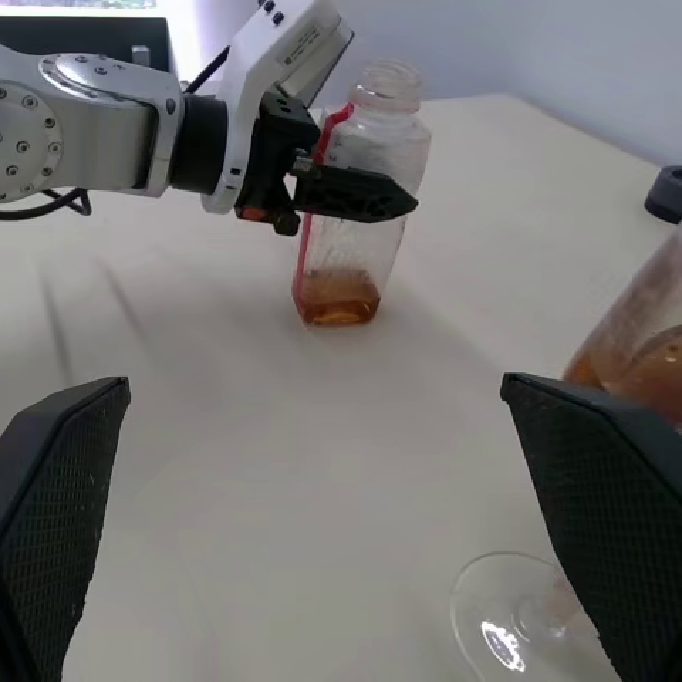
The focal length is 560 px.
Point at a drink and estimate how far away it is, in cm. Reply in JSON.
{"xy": [336, 297], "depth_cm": 37.6}
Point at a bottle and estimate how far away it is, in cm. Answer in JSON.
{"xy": [345, 262], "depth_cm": 35.9}
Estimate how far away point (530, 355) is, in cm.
37.0
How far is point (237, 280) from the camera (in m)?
0.416
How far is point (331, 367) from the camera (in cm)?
34.9
